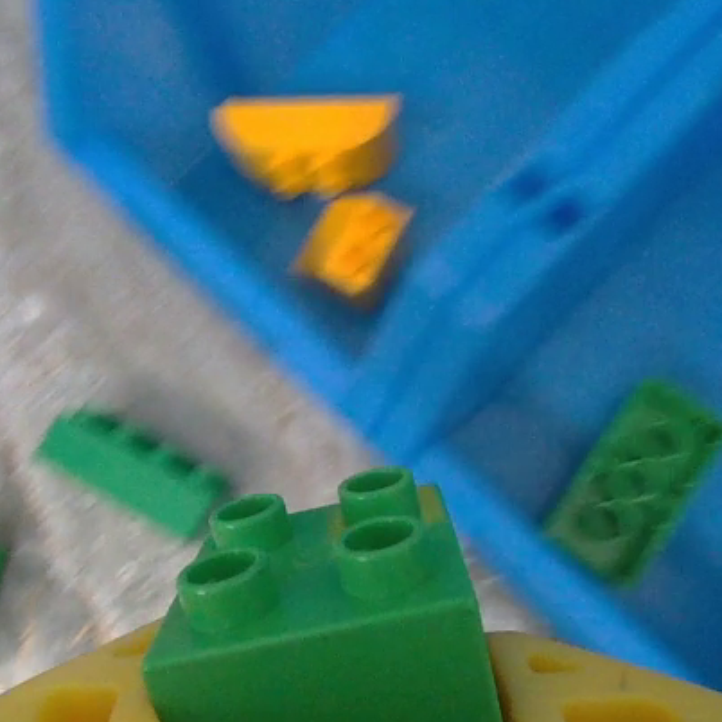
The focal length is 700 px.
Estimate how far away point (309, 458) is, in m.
0.262
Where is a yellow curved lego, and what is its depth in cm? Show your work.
Position in the image: (325, 146)
Opposite edges: (225, 147), (396, 145)
Size in pixels = sqrt((396 - 225)^2 + (147 - 145)^2) = 171 px
Physical size: about 6.3 cm
Depth = focal length * physical size / size in pixels = 700 * 6.3 / 171 = 25.8 cm
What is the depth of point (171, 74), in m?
0.243
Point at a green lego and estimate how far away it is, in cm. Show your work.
Position in the image: (322, 685)
Opposite edges: (156, 706), (484, 638)
Size in pixels = sqrt((484 - 156)^2 + (706 - 638)^2) = 335 px
Physical size: about 3.1 cm
Depth = focal length * physical size / size in pixels = 700 * 3.1 / 335 = 6.5 cm
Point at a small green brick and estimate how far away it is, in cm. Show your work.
Position in the image: (620, 509)
Opposite edges: (591, 451), (684, 513)
Size in pixels = sqrt((684 - 591)^2 + (513 - 451)^2) = 112 px
Physical size: about 3.4 cm
Depth = focal length * physical size / size in pixels = 700 * 3.4 / 112 = 21.2 cm
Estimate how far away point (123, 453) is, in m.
0.237
